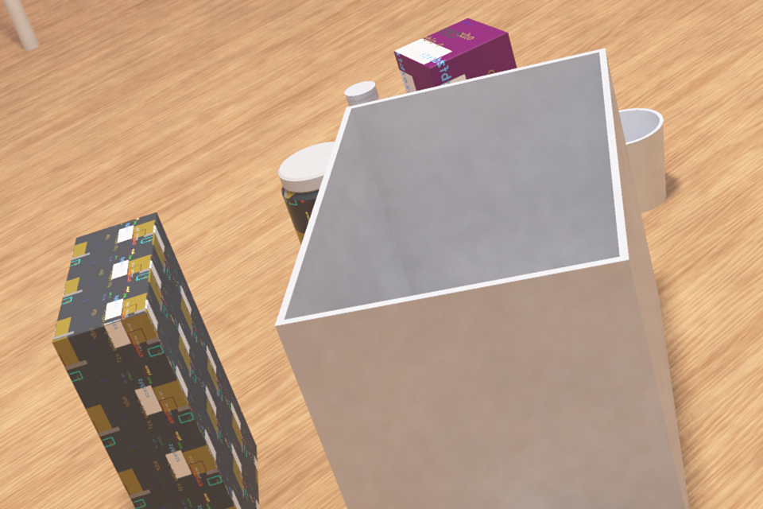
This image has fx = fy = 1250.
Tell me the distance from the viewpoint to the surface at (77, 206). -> 1.549 m
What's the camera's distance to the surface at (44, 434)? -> 1.109 m
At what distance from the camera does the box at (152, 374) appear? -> 0.790 m
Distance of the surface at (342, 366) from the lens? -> 0.717 m
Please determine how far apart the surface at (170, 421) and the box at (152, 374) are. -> 0.038 m
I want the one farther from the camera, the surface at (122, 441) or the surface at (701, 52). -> the surface at (701, 52)
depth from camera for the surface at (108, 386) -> 0.791 m
